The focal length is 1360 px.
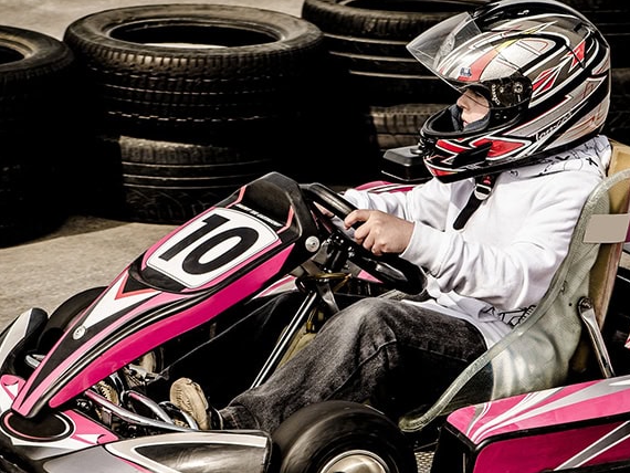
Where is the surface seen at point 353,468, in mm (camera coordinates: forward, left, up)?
(2762, -78, -472)

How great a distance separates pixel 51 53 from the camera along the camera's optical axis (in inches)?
196

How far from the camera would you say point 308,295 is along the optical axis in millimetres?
3268

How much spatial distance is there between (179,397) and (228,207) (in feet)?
1.58

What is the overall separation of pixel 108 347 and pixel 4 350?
0.33 metres

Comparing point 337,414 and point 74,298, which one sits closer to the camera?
point 337,414

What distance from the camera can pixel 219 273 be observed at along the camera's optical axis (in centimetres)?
298

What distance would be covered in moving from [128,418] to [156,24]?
305 cm

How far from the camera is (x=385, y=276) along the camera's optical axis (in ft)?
10.6

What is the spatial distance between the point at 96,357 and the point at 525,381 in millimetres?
952

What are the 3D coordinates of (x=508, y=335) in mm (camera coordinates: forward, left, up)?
(3036, -433, -221)

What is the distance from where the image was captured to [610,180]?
10.2ft

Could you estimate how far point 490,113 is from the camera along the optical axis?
3194 millimetres

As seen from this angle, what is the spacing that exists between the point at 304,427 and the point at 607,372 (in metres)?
0.80

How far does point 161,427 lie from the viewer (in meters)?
2.79

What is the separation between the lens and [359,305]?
304 centimetres

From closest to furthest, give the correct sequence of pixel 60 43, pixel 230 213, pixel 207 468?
pixel 207 468 < pixel 230 213 < pixel 60 43

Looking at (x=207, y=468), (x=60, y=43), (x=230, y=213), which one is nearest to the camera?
(x=207, y=468)

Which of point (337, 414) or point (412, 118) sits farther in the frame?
point (412, 118)

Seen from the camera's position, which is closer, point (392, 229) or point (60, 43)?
point (392, 229)

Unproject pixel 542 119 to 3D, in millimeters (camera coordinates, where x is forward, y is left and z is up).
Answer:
(3177, -529, 272)

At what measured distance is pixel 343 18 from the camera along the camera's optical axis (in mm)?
5547

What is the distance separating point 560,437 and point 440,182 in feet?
2.93
